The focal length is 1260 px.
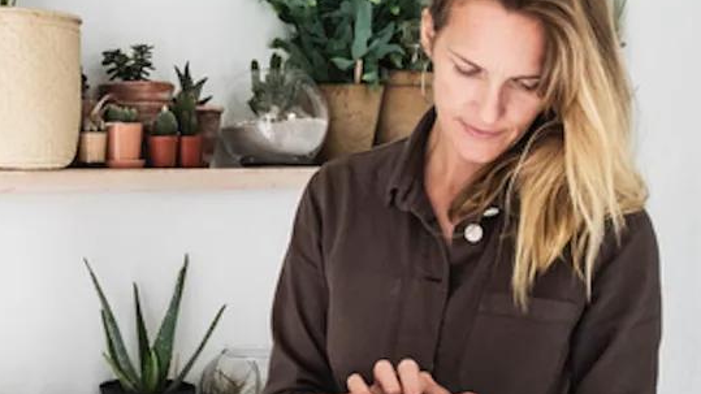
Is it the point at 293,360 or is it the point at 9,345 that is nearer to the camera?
the point at 293,360

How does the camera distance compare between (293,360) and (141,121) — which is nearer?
(293,360)

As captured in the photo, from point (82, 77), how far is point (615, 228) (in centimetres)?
98

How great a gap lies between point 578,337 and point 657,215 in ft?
4.15

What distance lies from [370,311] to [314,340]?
11cm

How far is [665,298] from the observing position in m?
2.73

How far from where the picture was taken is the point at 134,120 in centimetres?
218

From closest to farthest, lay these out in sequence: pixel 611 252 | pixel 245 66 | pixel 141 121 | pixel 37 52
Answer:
pixel 611 252
pixel 37 52
pixel 141 121
pixel 245 66

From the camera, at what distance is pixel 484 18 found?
4.84 feet

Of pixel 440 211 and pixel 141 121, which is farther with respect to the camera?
pixel 141 121

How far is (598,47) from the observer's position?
1.49 m

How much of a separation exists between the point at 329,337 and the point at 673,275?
4.31 feet

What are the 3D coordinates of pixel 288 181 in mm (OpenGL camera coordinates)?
(-119, 29, -2396)

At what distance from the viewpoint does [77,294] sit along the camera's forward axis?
232 centimetres

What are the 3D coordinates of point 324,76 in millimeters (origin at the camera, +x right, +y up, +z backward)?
(-55, 254, -2656)

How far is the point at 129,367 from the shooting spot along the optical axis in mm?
2283

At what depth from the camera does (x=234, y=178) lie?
2.29 metres

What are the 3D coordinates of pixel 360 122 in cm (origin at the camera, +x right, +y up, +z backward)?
(2, 15, -262)

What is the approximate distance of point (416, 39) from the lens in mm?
2710

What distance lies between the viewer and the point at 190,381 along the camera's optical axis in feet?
8.36

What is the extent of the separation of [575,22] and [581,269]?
288 mm

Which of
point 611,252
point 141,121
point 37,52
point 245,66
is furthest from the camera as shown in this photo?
point 245,66

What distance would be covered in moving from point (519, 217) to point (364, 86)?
1.10m
